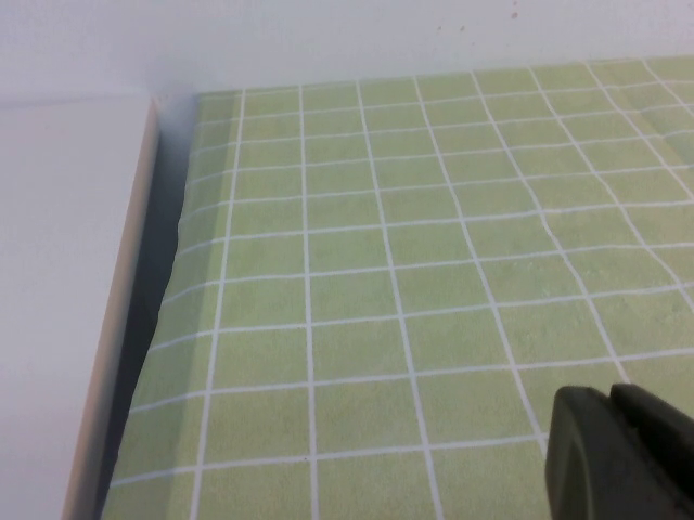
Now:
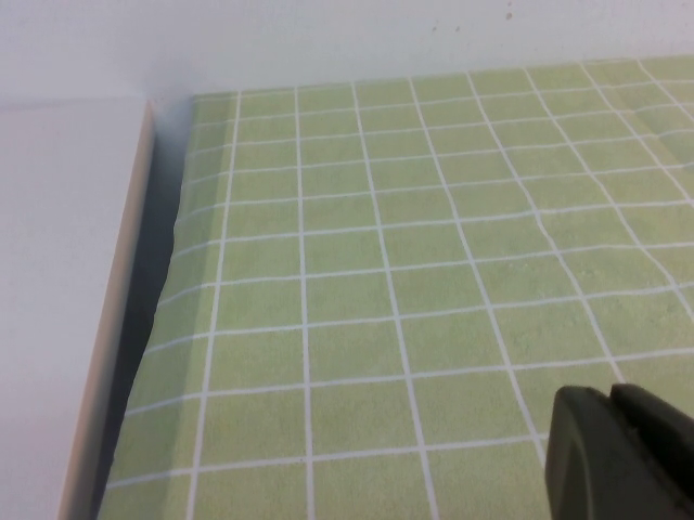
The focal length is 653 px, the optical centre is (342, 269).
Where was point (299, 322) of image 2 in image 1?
[303, 320]
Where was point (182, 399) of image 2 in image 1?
[186, 396]
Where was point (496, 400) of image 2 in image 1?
[500, 399]
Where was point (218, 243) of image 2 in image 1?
[222, 241]
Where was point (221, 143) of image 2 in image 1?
[225, 141]
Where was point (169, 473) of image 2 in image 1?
[173, 471]
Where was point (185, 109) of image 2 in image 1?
[190, 108]
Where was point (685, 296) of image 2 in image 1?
[690, 295]
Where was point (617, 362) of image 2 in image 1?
[622, 362]
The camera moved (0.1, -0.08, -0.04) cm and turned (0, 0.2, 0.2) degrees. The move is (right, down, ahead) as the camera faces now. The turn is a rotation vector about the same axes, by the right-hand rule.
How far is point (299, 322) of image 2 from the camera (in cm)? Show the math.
Same point in image 1: (303, 320)
Lens distortion: small
Corrected for the turn = (303, 320) rotated by (0, -0.2, -0.2) degrees = (301, 320)
Parallax in x = 301 - 299 = 2 px, too small to triangulate
Depth ≈ 36.5 cm
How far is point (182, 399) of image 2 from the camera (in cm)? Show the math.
Same point in image 1: (186, 396)
Lens distortion: small
Corrected for the turn = (186, 396) rotated by (0, -0.2, -0.2) degrees = (184, 397)
Parallax in x = 184 - 182 = 2 px, too small to triangulate
Depth ≈ 32.8 cm
